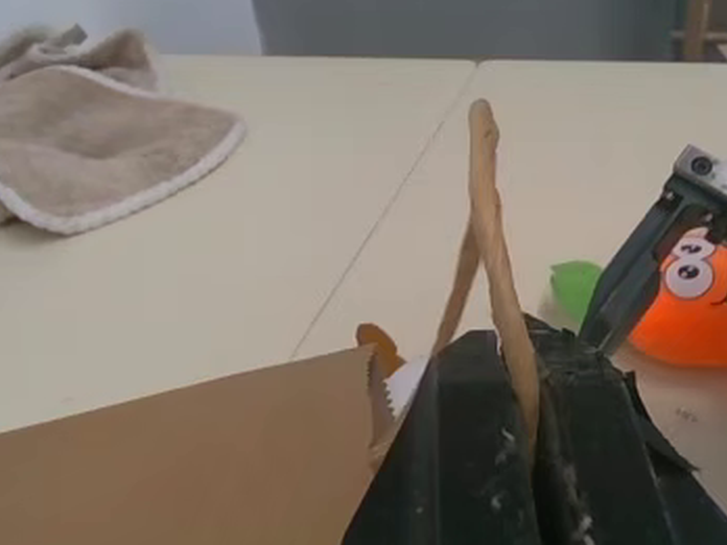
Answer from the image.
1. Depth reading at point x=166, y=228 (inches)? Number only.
20.6
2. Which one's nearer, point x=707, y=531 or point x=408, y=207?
point x=707, y=531
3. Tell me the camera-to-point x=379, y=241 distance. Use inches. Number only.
18.6
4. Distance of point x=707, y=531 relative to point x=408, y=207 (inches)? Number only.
17.3
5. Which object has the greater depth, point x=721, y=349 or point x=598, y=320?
point x=721, y=349
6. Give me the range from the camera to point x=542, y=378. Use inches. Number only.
2.8
